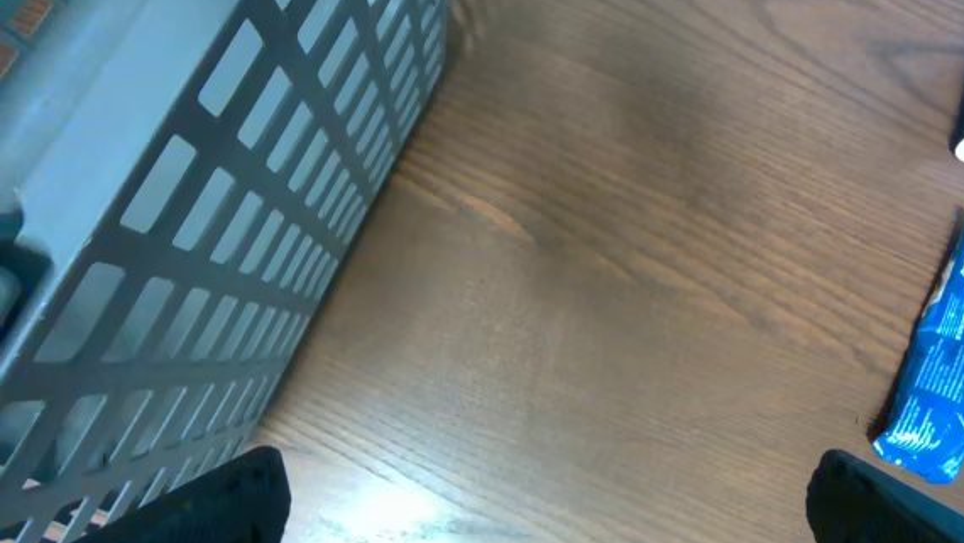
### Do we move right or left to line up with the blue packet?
right

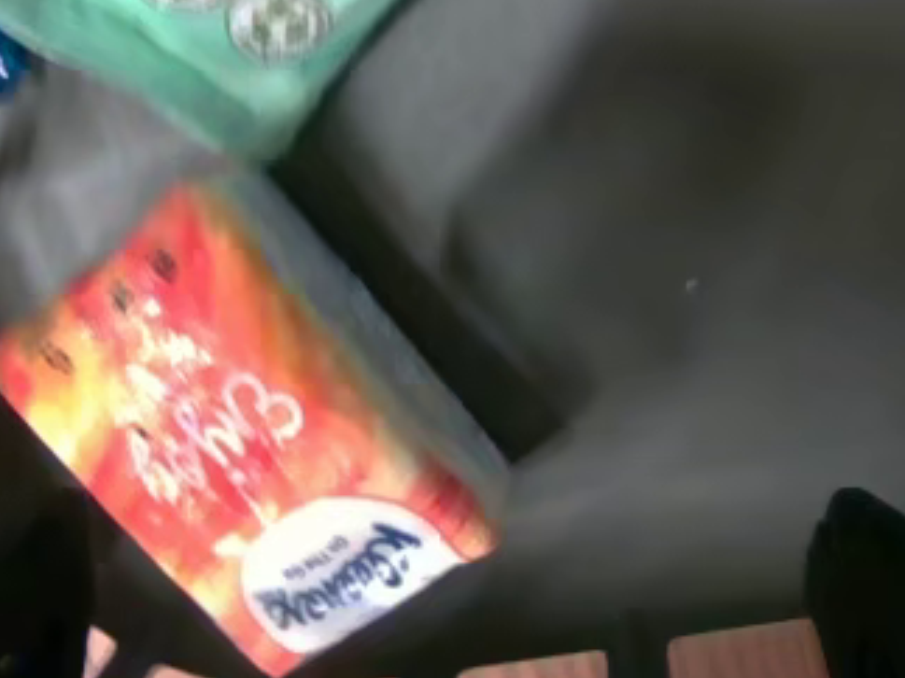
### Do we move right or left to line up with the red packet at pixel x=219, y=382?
left

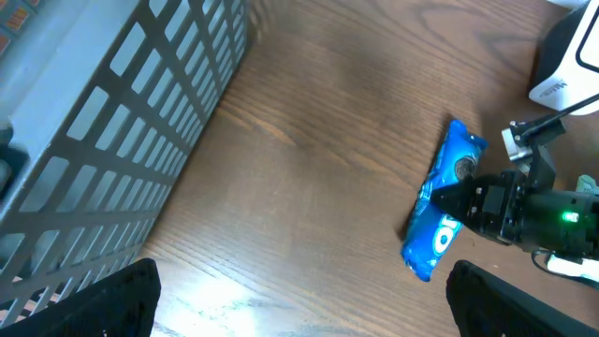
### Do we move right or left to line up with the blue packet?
right

